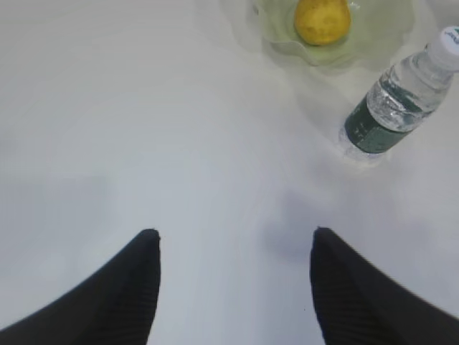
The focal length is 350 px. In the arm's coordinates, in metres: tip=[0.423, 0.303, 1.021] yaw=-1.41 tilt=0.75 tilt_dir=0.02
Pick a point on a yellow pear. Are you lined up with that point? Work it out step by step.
Yellow pear: at (323, 21)
Spot straight below the gripper: (201, 283)
Gap right in the picture ≈ 0.132 m
Gap up in the picture ≈ 0.297 m
Picture right, in the arm's axes = (cos(yaw), sin(yaw)) = (cos(-1.41), sin(-1.41)) = (0.160, -0.987)
Picture up, in the arm's axes = (-sin(yaw), cos(yaw)) = (0.987, 0.160)
Move = gap right · picture right + gap up · picture up = 0.132 · (0.160, -0.987) + 0.297 · (0.987, 0.160) = (0.314, -0.083) m
New position = tip + move = (0.423, 0.303) + (0.314, -0.083) = (0.737, 0.220) m
Length of the move = √(0.314² + (-0.083)²) = 0.325 m
Lined up (within 0.02 m)? 0.325 ≥ 0.02, so no
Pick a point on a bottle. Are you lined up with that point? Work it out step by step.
Bottle: at (412, 89)
Spot straight below the gripper: (201, 283)
Gap right in the picture ≈ 0.170 m
Gap up in the picture ≈ 0.156 m
Picture right, in the arm's axes = (cos(yaw), sin(yaw)) = (cos(-1.41), sin(-1.41)) = (0.160, -0.987)
Picture up, in the arm's axes = (-sin(yaw), cos(yaw)) = (0.987, 0.160)
Move = gap right · picture right + gap up · picture up = 0.170 · (0.160, -0.987) + 0.156 · (0.987, 0.160) = (0.181, -0.143) m
New position = tip + move = (0.423, 0.303) + (0.181, -0.143) = (0.604, 0.160) m
Length of the move = √(0.181² + (-0.143)²) = 0.231 m
Lined up (within 0.02 m)? 0.231 ≥ 0.02, so no
